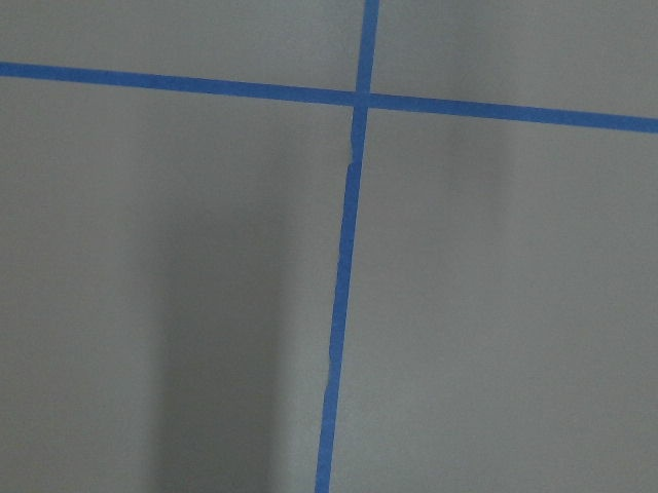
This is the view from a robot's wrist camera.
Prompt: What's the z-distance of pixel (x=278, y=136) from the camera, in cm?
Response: 33.4

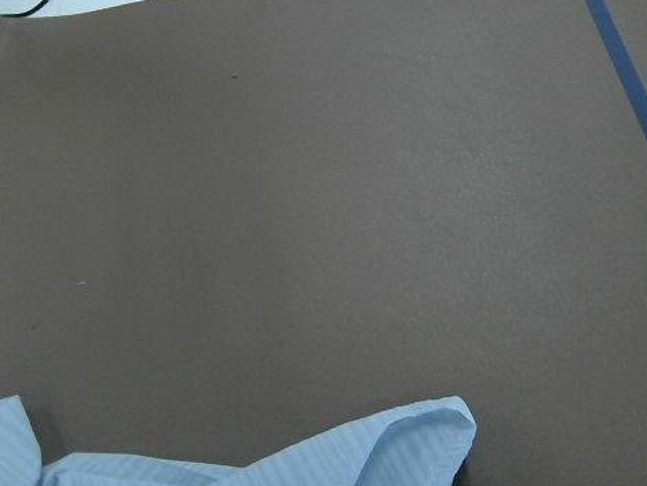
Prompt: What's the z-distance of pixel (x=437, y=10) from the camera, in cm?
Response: 37.9

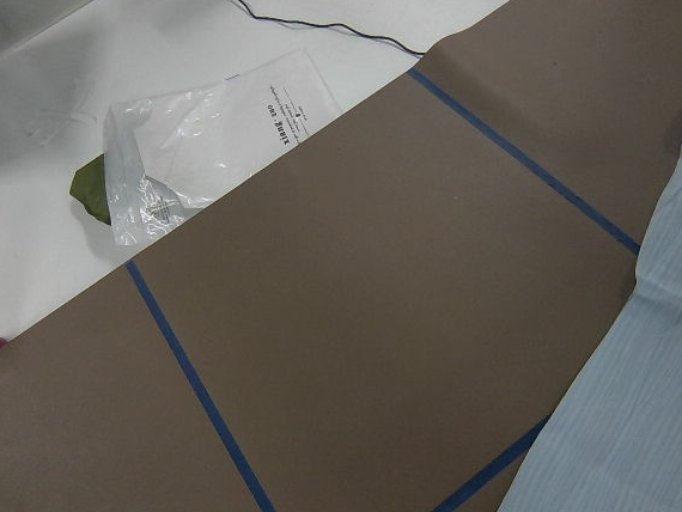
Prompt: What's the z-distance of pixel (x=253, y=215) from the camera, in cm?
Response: 62.0

